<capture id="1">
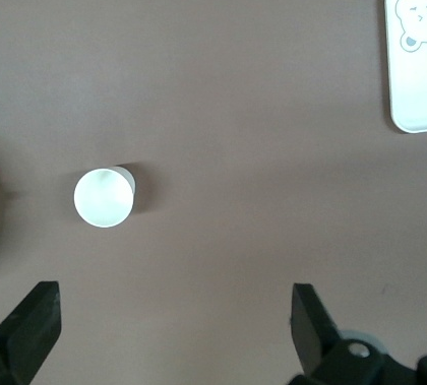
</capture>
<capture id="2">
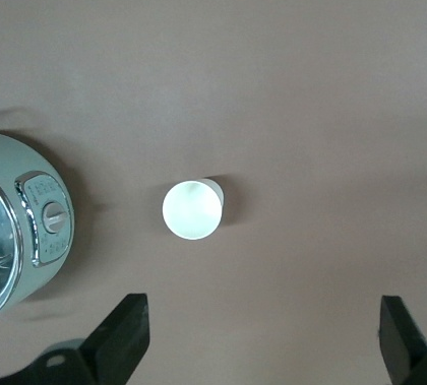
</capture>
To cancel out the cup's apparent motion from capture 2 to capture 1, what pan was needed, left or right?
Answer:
left
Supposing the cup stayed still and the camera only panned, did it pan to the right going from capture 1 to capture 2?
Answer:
no
